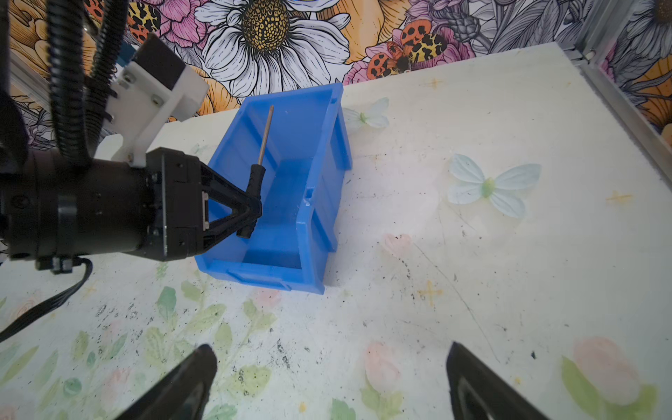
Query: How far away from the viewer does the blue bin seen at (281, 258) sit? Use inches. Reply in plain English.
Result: About 12.9 inches.
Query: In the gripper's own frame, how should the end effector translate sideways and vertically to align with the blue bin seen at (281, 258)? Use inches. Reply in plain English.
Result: It's 2.6 inches left and 4.1 inches down in the gripper's frame.
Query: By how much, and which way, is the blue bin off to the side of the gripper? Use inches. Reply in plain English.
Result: Should be 2.6 inches left.
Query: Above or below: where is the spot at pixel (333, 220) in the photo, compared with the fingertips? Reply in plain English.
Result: The spot at pixel (333, 220) appears above the fingertips in the photo.
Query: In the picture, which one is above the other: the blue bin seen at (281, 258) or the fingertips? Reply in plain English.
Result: In the picture, the blue bin seen at (281, 258) is above the fingertips.
